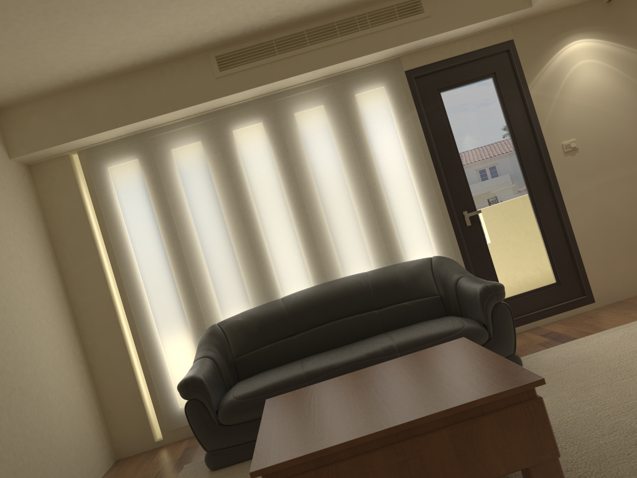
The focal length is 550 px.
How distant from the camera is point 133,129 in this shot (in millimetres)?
4563

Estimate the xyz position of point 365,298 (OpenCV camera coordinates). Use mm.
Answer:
(367, 464, 4308)

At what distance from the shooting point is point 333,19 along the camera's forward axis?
14.7 ft

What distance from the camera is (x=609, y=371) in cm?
329

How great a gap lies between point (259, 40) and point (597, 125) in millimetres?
3023

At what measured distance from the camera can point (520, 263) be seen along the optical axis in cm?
486

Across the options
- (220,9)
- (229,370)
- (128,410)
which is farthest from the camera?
(128,410)

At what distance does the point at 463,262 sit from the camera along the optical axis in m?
4.77

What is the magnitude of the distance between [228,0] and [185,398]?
2685mm

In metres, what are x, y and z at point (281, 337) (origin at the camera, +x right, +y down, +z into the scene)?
(-0.29, 0.76, 4.27)

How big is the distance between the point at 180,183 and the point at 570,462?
3.54m

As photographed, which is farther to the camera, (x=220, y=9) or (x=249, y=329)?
(x=249, y=329)

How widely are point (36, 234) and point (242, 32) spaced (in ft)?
7.57

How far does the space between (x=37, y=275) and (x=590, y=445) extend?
387 cm

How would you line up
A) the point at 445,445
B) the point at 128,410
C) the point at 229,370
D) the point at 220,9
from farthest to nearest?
the point at 128,410, the point at 229,370, the point at 220,9, the point at 445,445

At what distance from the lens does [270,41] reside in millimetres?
4490

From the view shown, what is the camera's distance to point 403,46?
15.0 feet

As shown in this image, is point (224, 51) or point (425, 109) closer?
point (224, 51)

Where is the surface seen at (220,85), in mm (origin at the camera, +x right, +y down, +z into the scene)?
(-791, -1238, 4452)

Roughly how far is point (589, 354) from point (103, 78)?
163 inches

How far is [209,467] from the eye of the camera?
12.0 ft

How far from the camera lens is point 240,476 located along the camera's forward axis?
3418mm
